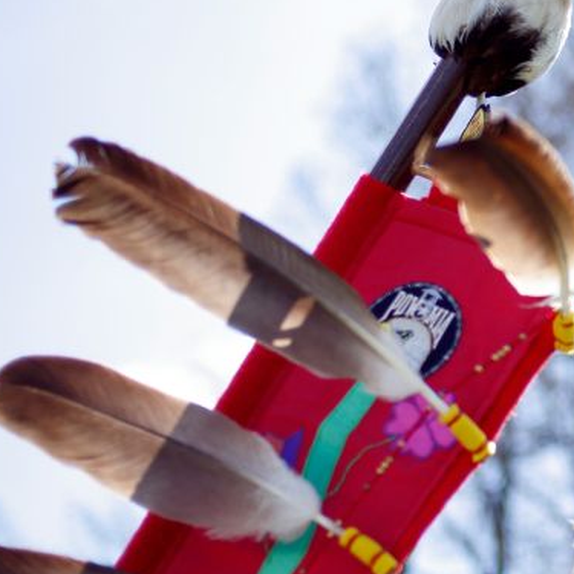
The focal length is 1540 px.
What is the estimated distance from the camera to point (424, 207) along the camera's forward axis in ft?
8.59

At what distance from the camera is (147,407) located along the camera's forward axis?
2.37 metres

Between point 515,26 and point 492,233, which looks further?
point 515,26

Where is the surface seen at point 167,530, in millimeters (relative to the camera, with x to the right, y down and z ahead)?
(-190, 389, 2479)

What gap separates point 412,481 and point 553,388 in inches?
296

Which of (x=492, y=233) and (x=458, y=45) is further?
(x=458, y=45)

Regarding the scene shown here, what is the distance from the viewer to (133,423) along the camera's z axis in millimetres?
2351

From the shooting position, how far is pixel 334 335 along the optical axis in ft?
7.81

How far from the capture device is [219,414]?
2422mm

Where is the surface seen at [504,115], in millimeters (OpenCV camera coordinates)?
(306, -241, 2143)

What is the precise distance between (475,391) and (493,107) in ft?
1.72

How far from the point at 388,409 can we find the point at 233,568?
0.35 m

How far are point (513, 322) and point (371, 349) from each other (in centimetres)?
28

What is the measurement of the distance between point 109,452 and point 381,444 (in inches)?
17.6

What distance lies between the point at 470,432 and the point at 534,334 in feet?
0.67

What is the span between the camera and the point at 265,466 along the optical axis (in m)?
2.40

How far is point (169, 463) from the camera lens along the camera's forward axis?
235cm

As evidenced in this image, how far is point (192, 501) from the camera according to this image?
2.34 m

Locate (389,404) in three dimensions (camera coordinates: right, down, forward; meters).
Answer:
(0.17, 0.19, 2.51)

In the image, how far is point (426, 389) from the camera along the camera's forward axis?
243cm

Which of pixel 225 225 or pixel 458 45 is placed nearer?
pixel 225 225
